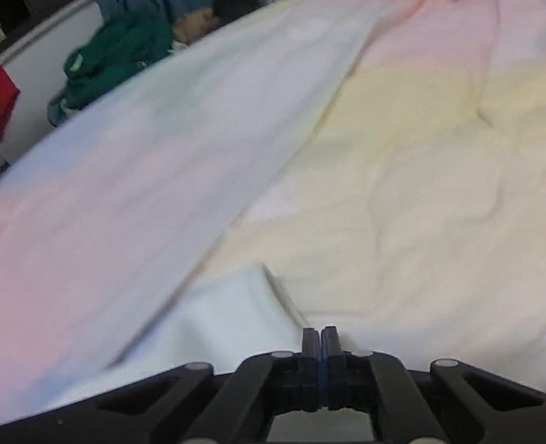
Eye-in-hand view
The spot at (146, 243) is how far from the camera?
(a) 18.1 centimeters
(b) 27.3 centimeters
b
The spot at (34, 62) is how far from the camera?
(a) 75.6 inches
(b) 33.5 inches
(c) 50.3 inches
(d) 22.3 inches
c
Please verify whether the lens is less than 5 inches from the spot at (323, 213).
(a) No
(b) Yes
a
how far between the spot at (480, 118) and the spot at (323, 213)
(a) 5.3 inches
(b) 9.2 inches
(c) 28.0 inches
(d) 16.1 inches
a
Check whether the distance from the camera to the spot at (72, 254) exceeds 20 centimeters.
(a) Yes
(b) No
a
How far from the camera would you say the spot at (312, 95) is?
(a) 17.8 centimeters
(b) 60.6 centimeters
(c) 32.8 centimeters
c
